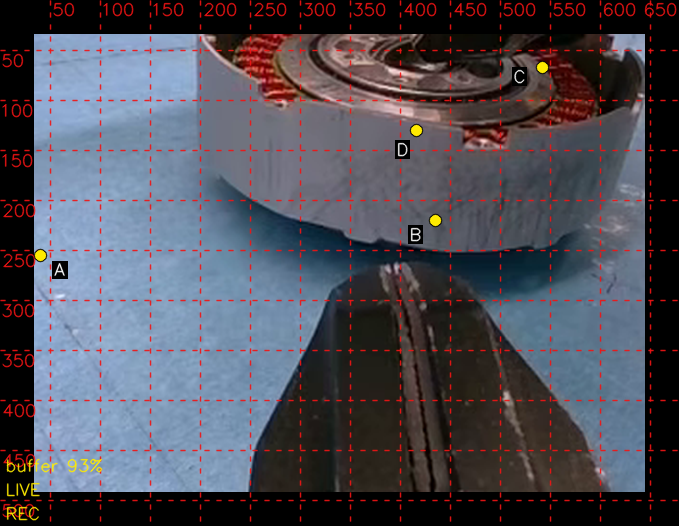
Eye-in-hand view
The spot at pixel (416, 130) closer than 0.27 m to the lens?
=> Yes.
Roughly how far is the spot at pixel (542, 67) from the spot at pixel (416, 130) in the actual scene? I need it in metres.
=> 0.053
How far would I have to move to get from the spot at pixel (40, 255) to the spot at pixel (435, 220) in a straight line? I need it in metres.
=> 0.075
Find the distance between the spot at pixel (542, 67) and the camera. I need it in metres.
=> 0.163
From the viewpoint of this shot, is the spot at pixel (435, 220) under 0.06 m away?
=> No.
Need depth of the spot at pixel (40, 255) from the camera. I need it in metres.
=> 0.143
